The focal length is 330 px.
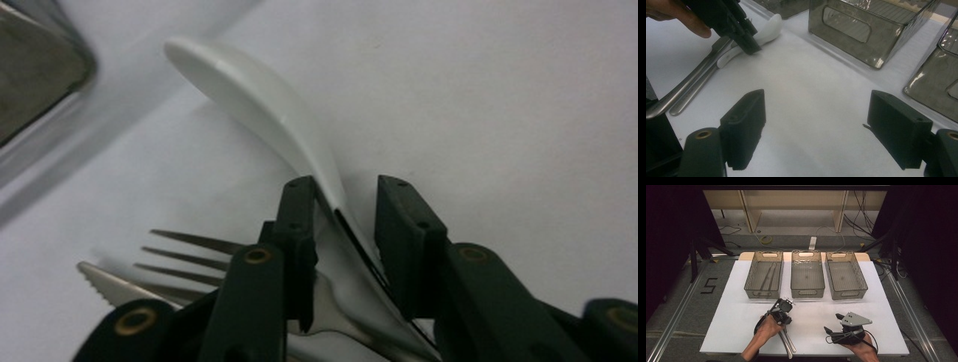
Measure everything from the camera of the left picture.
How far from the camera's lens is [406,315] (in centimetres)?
7.5

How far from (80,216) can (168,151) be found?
4.1 cm

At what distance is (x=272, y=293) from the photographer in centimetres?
5.6

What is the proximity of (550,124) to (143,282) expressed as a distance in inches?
5.86

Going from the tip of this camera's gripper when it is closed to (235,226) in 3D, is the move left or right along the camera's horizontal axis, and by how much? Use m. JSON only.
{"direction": "left", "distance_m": 0.039}

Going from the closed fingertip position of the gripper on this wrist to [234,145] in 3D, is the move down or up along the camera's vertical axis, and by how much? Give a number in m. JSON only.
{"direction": "up", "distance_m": 0.020}

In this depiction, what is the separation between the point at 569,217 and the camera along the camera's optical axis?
105 millimetres

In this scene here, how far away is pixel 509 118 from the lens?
0.109 metres

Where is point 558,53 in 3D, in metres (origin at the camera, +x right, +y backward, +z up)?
(0.080, -0.109, 0.043)

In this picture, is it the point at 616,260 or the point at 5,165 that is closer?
the point at 616,260

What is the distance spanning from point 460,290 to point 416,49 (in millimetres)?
85

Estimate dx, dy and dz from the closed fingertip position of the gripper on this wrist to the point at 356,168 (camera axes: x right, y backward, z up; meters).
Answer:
(0.003, 0.002, 0.012)

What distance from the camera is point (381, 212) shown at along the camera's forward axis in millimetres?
89

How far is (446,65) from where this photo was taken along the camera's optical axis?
112 millimetres

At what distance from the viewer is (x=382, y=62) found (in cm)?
11.4

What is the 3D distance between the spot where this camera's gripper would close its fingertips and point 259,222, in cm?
3.1

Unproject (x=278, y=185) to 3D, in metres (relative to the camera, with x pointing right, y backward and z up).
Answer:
(-0.014, -0.113, -0.002)

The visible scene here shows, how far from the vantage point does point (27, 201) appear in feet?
0.399

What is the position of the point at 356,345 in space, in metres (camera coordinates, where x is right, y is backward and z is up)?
(0.012, -0.106, -0.053)

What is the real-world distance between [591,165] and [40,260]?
0.640ft

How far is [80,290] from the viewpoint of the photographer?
0.385 ft

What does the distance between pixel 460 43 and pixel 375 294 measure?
8.8 cm

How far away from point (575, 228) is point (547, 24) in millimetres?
68
